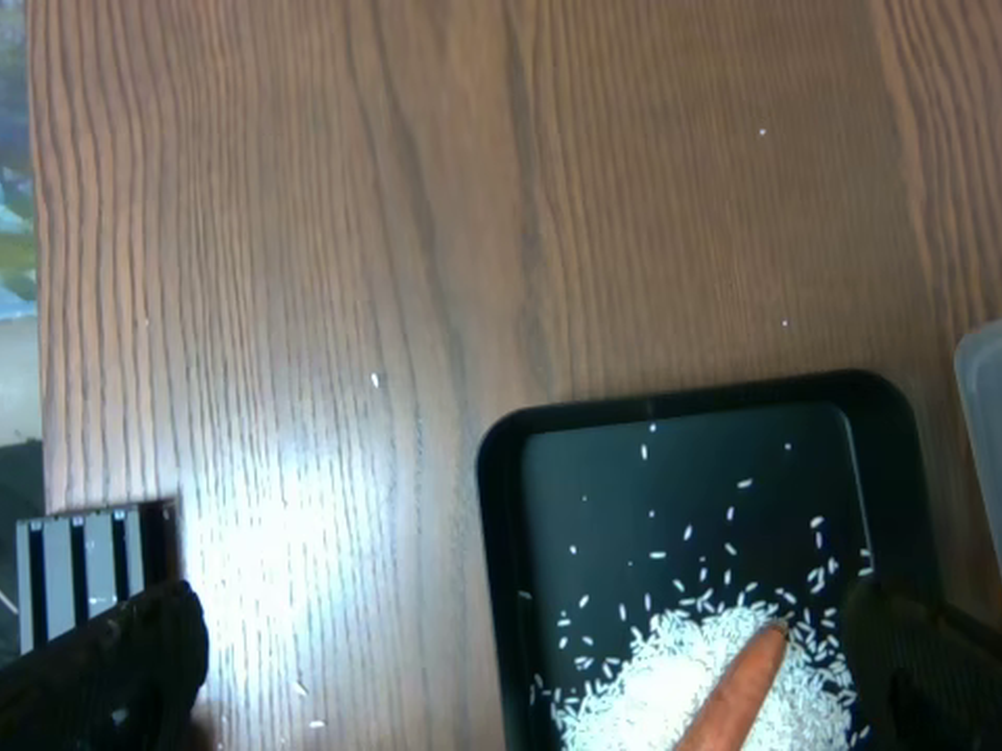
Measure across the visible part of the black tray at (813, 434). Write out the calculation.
True size ≈ 18.9 cm
Edges: (492, 584), (929, 532)
Size in the image = √((929 - 492)² + (584 - 532)²) = 440 px
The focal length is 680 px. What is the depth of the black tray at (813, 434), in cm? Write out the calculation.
Depth = focal length × true size / size in the image = 680 × 18.9 / 440 = 29.2 cm
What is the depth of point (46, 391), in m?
0.337
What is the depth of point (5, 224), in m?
0.843
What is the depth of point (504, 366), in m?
0.333
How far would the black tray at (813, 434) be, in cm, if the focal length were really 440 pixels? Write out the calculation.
Depth = focal length × true size / size in the image = 440 × 18.9 / 440 = 18.9 cm
